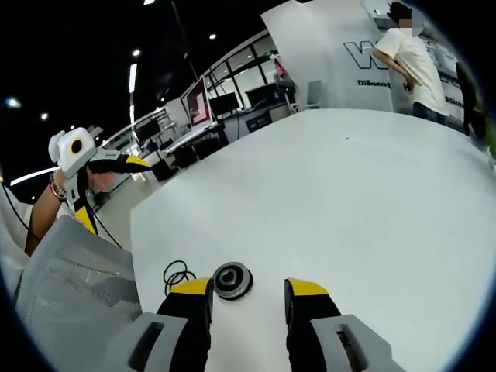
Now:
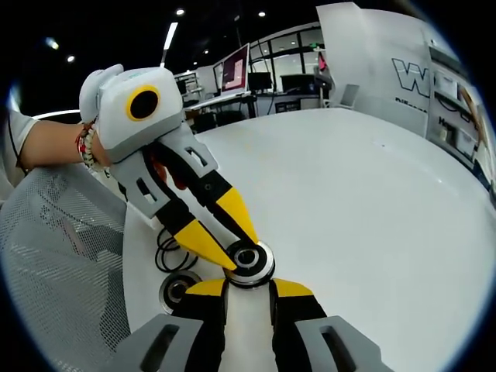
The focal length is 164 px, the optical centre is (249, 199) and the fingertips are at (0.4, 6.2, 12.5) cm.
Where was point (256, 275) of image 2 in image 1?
[237, 290]
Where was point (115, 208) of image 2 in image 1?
[121, 260]
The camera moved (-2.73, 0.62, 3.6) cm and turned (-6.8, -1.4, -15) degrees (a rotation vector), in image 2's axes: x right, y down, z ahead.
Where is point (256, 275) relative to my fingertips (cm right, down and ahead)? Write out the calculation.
Same point in image 1: (237, 290)
Lens distortion: too large to triangulate
Depth by eye ≈ 11.1 cm
Right of the camera ≈ 0.5 cm
Down from the camera ≈ 5.7 cm
Offset = (right, down, depth) − fingertips = (0.5, 5.7, 11.1) − (0.4, 6.2, 12.5) = (0.1, -0.5, -1.4) cm
Would the fingertips close on that exact spot? yes
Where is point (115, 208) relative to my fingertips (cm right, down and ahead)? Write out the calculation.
Same point in image 1: (121, 260)
Lens distortion: too large to triangulate
Depth by eye ≈ 22.5 cm
Right of the camera ≈ -24.3 cm
Down from the camera ≈ 1.8 cm
Offset = (right, down, depth) − fingertips = (-24.3, 1.8, 22.5) − (0.4, 6.2, 12.5) = (-24.7, -4.4, 10.0) cm
Would the fingertips close on that exact spot? no
